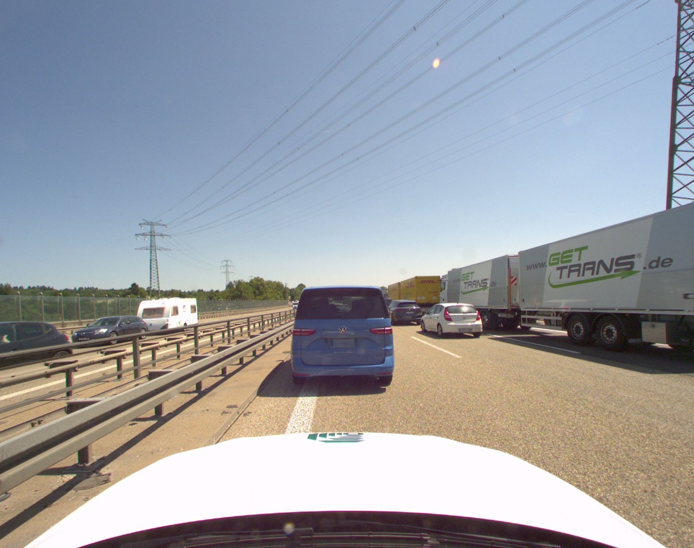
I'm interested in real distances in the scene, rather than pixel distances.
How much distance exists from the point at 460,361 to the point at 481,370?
4.32 feet

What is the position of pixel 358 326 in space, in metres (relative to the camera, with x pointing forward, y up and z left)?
(5.91, -0.90, -0.20)

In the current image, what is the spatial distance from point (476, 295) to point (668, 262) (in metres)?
11.1

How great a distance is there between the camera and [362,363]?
5.81 meters

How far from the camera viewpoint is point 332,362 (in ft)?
19.1

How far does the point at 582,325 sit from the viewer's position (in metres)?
11.6

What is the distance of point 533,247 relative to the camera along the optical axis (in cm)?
1402

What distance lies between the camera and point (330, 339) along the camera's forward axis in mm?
5950

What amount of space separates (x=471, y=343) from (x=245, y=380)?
29.2 ft

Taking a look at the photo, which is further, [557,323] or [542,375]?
[557,323]

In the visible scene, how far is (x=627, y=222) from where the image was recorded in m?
9.93

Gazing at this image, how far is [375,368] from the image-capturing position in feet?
18.9

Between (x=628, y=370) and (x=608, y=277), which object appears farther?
(x=608, y=277)

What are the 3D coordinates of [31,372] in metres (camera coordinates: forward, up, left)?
(5.04, -1.52, 4.93)

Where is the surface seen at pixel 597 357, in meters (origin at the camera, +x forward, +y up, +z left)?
(9.25, -2.19, -6.59)

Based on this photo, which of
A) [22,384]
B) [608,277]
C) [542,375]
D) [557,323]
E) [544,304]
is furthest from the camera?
[557,323]

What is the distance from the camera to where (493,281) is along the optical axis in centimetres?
1769

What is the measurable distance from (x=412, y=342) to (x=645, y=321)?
21.9 ft

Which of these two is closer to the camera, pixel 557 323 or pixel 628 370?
pixel 628 370

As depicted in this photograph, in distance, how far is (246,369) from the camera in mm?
7515

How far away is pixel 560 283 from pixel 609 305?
2.20 metres

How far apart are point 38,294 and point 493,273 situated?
3359cm

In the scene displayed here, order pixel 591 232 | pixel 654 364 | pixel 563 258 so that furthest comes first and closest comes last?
pixel 563 258, pixel 591 232, pixel 654 364
